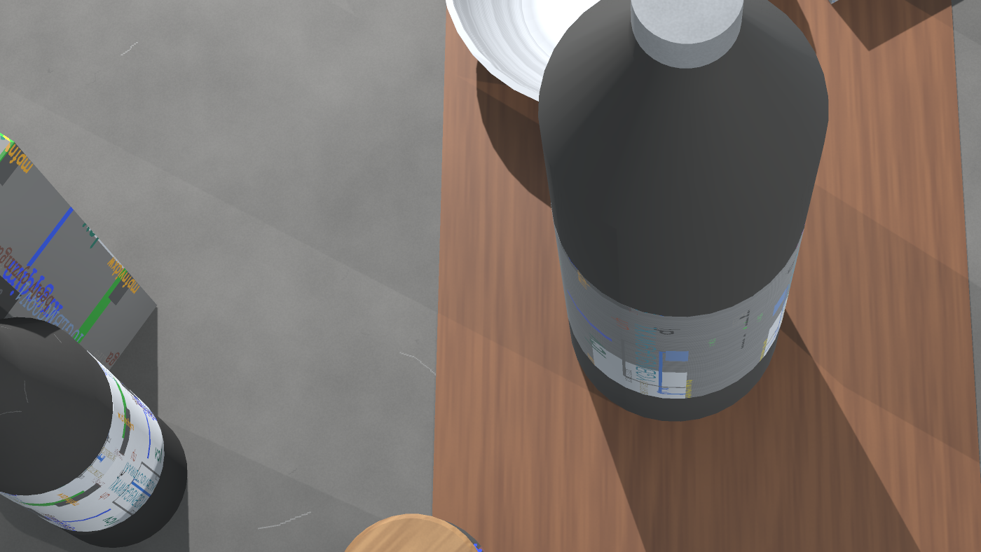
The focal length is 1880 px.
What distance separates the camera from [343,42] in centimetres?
84.3

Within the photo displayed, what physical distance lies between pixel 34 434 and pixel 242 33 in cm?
27.2

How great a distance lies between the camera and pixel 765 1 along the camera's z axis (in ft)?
1.874

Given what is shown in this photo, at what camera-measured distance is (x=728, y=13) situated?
19.41 inches

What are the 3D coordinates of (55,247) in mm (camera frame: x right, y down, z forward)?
(-162, -11, 698)

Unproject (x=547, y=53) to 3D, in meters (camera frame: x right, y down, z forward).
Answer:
(0.025, -0.098, 0.828)

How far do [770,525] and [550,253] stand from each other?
0.485 ft

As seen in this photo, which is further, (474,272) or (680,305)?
(474,272)

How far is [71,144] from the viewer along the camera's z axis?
0.839 meters

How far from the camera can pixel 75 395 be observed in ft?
2.124

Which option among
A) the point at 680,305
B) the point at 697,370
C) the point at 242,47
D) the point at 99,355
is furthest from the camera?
the point at 242,47

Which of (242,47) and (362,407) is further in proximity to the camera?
(242,47)

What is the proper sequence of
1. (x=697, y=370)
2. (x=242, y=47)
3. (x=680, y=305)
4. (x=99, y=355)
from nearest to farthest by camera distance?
(x=680, y=305) < (x=697, y=370) < (x=99, y=355) < (x=242, y=47)

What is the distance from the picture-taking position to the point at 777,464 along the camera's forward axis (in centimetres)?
76.9

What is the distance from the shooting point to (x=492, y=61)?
79.6cm

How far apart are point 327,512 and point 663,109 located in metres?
0.316

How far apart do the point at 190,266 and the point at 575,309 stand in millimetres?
201

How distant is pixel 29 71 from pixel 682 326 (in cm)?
36.3

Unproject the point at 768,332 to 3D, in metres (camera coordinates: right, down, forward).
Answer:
(0.105, 0.021, 0.707)

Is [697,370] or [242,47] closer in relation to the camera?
[697,370]

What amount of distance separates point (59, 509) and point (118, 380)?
0.052 metres

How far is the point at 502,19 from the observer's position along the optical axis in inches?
32.55

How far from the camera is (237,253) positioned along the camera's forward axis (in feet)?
2.680
